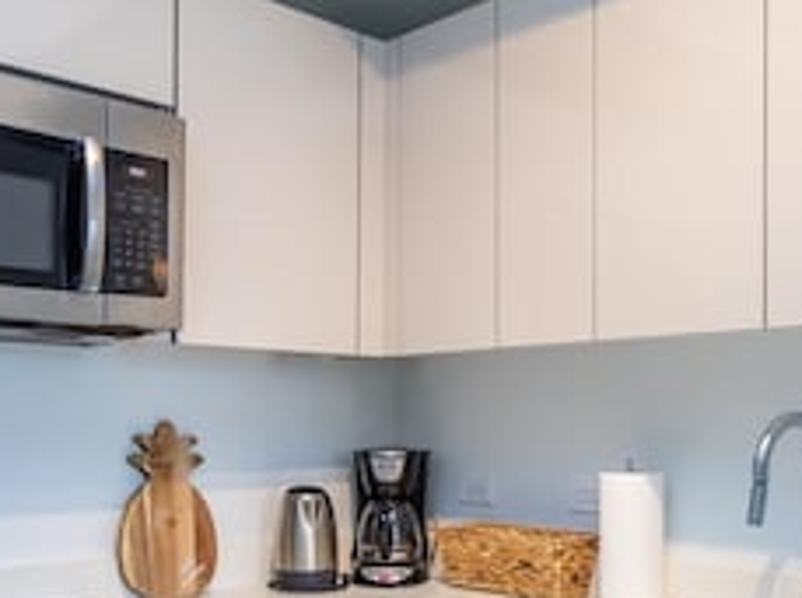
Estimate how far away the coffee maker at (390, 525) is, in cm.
240.0
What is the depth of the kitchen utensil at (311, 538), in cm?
230.1
